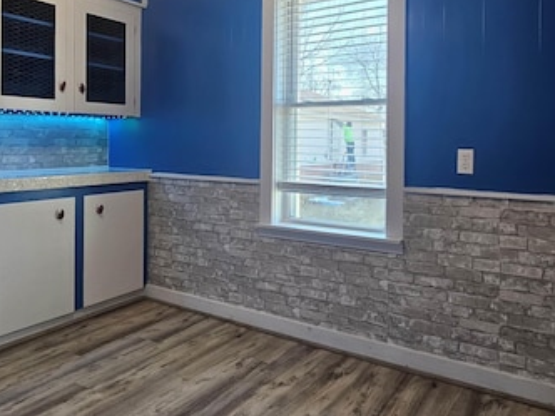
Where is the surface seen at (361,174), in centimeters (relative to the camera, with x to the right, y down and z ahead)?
(50, -21, 278)

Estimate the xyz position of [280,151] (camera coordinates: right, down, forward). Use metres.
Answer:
(0.02, -0.39, 3.09)

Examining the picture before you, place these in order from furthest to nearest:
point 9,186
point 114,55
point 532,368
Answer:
1. point 114,55
2. point 9,186
3. point 532,368

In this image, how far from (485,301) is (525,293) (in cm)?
19

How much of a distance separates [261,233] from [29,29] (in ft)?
6.54

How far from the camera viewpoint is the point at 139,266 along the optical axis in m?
3.69

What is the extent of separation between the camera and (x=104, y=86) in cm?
348

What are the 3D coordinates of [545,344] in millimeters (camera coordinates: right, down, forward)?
(1249, 621, 2279)

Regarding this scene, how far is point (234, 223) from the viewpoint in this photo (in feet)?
10.8

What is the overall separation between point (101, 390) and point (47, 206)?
1.19 metres

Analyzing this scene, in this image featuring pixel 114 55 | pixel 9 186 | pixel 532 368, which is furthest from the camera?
pixel 114 55

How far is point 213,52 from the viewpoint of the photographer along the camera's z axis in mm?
3285

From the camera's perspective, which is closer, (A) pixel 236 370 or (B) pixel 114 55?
(A) pixel 236 370

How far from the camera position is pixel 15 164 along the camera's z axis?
3404 millimetres

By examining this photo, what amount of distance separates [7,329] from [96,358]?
0.58 m

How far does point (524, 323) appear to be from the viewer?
232 centimetres

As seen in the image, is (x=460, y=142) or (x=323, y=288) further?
(x=323, y=288)

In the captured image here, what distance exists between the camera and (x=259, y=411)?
229 centimetres

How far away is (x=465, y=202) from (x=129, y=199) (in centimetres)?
234

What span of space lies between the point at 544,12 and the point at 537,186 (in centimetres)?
81

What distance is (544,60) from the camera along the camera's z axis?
212cm

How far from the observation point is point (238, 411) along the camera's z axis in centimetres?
229
